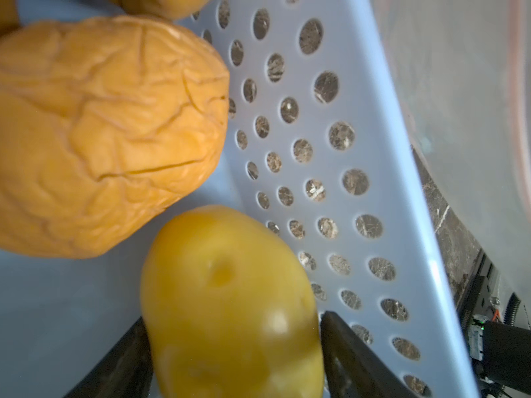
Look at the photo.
- Gripper-frame vertical error to the smoother yellow potato at 228,305 in millimeters?
- Approximately 31 mm up.
- The basket at 23,319 — how much sideways and how much up or down to line up in millimeters?
- About 74 mm left and 19 mm up.
- Where is the smoother yellow potato at 228,305 left-right relative to the gripper fingers, and how far in millimeters?
- 3 mm left, approximately.
- Find the distance between the basket at 23,319 and the camera. Use millimeters.
- Roughly 76 mm.
- Work out how far the smoother yellow potato at 228,305 is from the camera's viewpoint. Use millimeters.
- The camera is 67 mm from the smoother yellow potato at 228,305.
